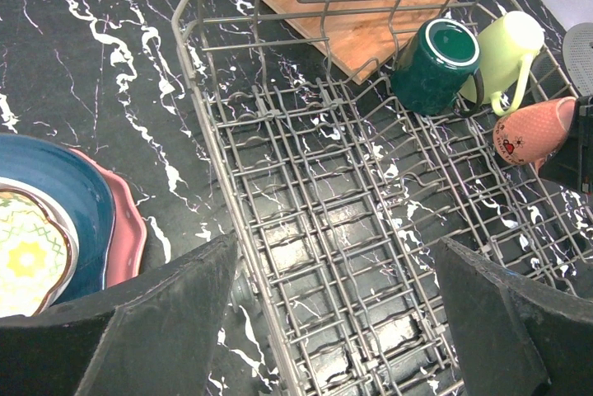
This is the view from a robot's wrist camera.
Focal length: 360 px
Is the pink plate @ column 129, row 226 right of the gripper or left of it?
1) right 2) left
2)
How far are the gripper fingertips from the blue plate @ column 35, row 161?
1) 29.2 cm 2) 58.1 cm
1)
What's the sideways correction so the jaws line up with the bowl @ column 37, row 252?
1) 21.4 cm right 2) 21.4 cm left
2)
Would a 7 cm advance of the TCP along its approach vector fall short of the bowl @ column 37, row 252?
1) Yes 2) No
2)
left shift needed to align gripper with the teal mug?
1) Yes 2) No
2)
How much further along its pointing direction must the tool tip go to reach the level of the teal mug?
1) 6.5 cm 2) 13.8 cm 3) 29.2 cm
3)
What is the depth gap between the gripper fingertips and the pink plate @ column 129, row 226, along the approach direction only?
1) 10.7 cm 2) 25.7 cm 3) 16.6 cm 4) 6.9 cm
1)
